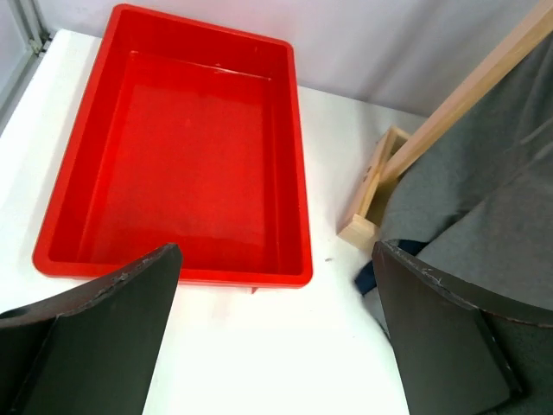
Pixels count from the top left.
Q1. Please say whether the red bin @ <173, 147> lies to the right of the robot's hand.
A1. Nope.

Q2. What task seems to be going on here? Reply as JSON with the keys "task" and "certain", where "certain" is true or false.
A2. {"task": "possibly moving the cloth from the wooden stand into the container", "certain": false}

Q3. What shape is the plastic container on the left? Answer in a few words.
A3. Rectangular with rounded corners

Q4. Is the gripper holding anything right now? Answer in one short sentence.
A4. No, there is nothing between the gripper's fingers.

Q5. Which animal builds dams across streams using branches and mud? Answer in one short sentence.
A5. Beavers build dams across streams using branches and mud.

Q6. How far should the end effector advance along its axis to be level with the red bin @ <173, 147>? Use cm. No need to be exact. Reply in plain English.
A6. The red bin @ <173, 147> lies ahead of the gripper tips, along the gripper axis, by 32 cm.

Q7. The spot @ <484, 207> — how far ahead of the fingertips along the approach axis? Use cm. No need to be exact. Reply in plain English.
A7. The gripper's remaining advance to be level with the spot @ <484, 207> is 19 cm.

